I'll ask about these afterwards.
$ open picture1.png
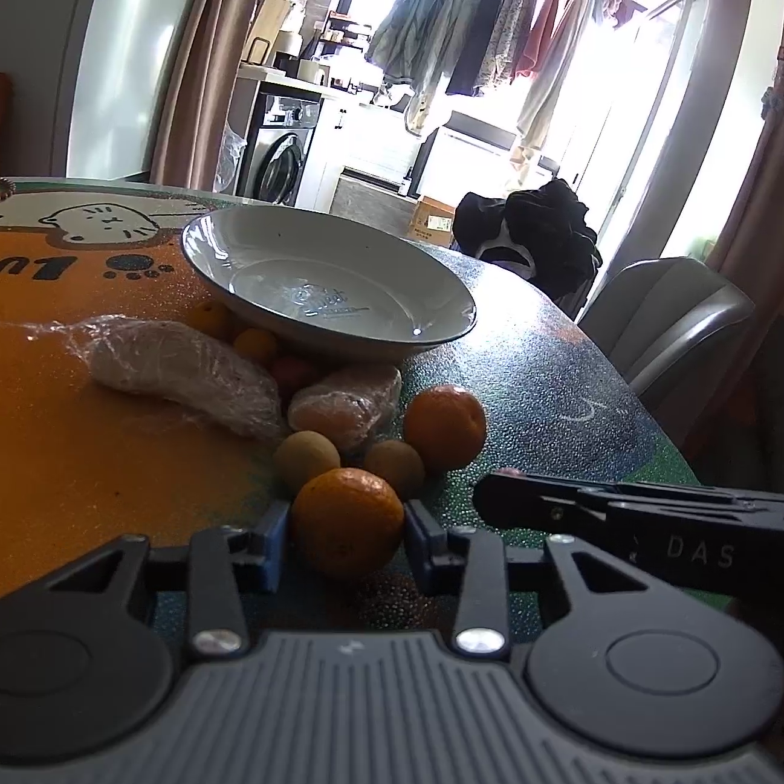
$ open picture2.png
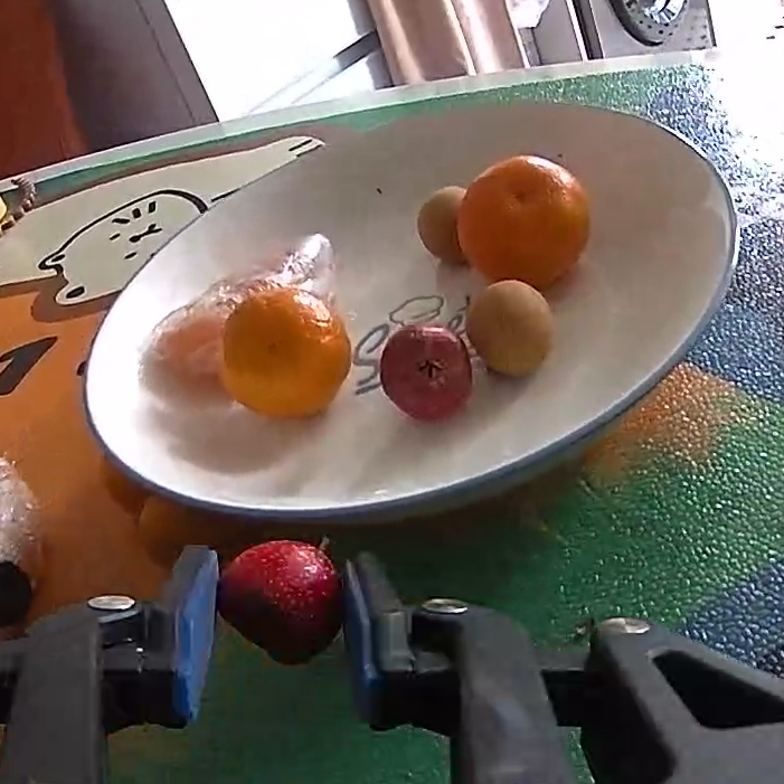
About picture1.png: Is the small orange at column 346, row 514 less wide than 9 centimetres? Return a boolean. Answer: True
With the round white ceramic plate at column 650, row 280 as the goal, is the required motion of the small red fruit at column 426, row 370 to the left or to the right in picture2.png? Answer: right
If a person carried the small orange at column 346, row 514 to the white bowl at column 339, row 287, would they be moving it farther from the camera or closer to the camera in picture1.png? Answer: farther
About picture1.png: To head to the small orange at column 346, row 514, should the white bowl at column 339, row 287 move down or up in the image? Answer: down
